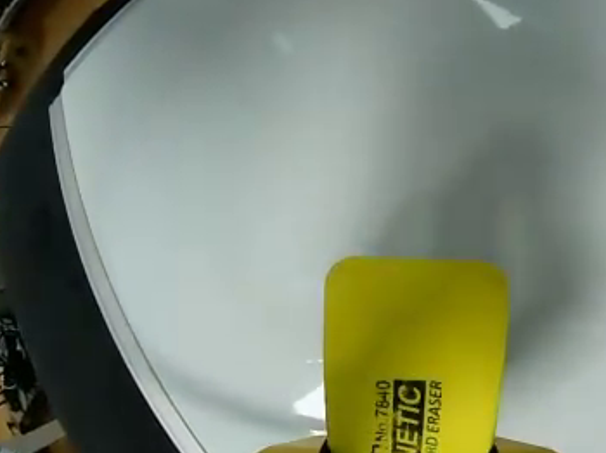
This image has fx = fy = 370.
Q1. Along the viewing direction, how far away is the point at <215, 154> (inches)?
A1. It's about 7.0 inches away.

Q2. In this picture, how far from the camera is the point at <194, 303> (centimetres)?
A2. It's roughly 17.2 centimetres from the lens.

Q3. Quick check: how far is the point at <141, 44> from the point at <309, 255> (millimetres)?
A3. Roughly 191 millimetres in a straight line.

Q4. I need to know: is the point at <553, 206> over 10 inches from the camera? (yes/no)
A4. no

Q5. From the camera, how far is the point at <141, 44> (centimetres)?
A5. About 21.1 centimetres.

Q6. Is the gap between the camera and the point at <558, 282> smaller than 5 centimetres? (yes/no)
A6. no

